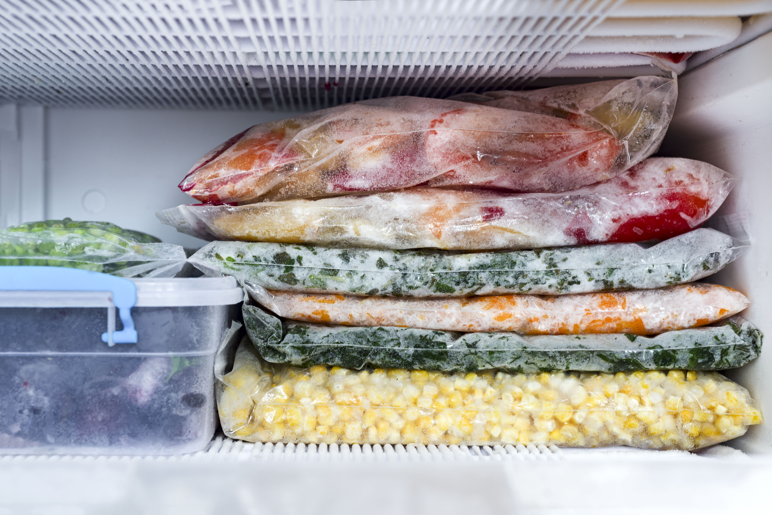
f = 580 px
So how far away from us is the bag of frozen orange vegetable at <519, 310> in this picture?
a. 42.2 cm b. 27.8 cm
b
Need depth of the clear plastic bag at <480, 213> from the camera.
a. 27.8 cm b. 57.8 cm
a
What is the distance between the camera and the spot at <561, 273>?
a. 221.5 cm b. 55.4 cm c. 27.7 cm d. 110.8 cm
c
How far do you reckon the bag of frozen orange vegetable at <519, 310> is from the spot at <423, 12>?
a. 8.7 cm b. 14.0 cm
b
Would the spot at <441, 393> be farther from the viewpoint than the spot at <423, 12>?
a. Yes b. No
a
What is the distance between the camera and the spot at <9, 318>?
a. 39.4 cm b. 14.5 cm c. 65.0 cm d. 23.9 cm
d
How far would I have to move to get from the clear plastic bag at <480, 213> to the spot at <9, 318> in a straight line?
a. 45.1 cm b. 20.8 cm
b
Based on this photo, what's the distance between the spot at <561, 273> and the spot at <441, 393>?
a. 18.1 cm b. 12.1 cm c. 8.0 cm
c
